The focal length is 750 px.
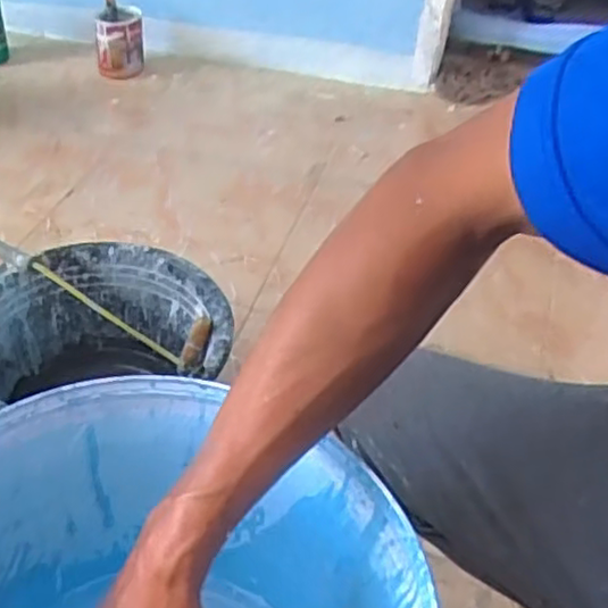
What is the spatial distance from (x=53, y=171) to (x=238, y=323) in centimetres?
49.3

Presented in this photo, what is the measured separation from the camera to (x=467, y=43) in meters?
1.75

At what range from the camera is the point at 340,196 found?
1.33 meters

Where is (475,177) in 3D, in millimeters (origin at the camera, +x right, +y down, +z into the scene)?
(76, -56, 365)

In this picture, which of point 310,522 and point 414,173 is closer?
point 414,173

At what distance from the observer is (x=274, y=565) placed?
21.08 inches

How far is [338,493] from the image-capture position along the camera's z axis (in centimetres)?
46.4

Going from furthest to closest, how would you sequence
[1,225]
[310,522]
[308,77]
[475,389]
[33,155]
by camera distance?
[308,77] → [33,155] → [1,225] → [475,389] → [310,522]

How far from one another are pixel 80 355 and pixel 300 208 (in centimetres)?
52.1

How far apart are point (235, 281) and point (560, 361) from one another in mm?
475

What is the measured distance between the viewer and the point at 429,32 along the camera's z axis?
1.72 m

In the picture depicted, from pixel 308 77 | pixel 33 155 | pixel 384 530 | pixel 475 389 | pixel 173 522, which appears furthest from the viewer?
pixel 308 77

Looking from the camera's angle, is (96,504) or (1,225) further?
(1,225)

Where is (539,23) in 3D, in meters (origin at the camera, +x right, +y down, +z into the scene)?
(0.518, -0.628, 1.873)

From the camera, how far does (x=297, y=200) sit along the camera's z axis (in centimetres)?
131.5

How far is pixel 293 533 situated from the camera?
1.675 feet

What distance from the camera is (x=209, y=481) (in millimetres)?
367

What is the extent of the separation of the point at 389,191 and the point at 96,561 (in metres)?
0.37

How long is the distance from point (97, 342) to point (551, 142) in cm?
72.6

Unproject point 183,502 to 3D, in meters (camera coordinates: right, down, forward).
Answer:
(-0.061, 0.101, 0.367)

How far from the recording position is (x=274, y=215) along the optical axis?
1.28 metres

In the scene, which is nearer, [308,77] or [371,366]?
[371,366]

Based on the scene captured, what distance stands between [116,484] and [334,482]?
0.554ft
